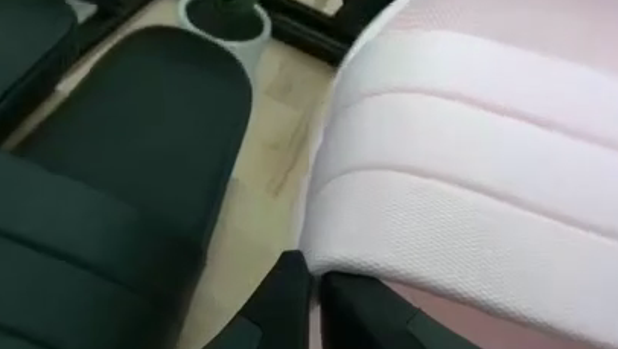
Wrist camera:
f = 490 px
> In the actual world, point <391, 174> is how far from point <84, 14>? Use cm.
Around 49.3 cm
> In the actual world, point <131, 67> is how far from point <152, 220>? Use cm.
Around 9.8 cm
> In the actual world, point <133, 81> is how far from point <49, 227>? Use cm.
Around 10.8 cm
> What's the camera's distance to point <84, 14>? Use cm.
Around 49.8 cm
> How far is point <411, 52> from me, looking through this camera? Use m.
Around 0.131 m
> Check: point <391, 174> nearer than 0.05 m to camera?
No
